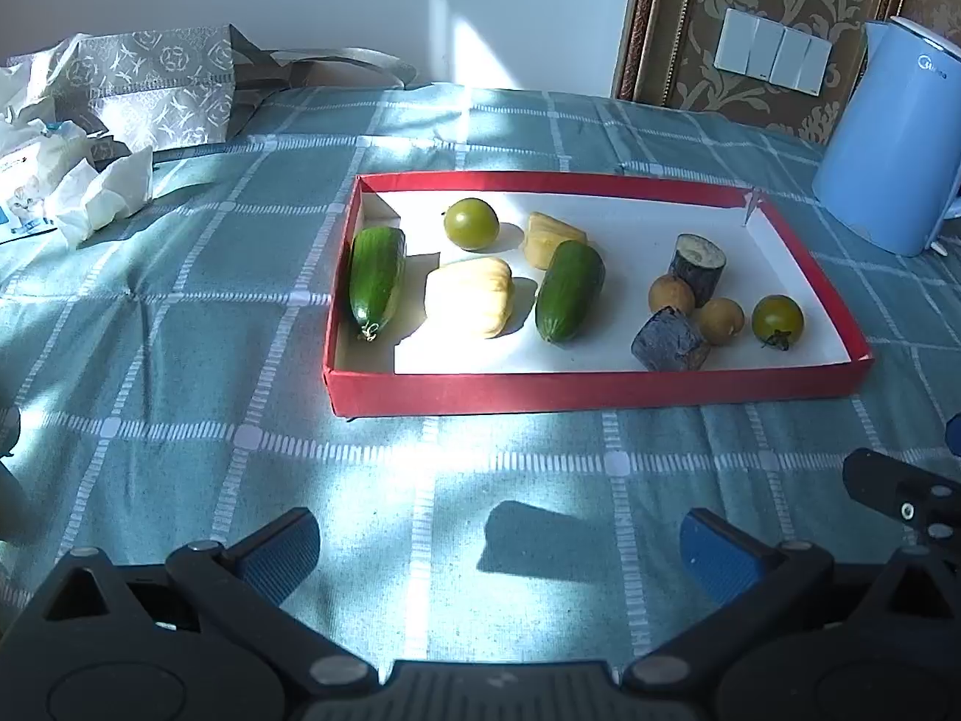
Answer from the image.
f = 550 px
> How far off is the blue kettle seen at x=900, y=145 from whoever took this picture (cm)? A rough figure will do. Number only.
39
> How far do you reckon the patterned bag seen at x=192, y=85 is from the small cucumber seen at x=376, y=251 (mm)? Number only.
325
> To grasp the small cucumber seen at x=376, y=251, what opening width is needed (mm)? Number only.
29
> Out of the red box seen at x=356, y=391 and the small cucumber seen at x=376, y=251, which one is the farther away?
small cucumber
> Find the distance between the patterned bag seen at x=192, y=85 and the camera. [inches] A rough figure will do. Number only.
16
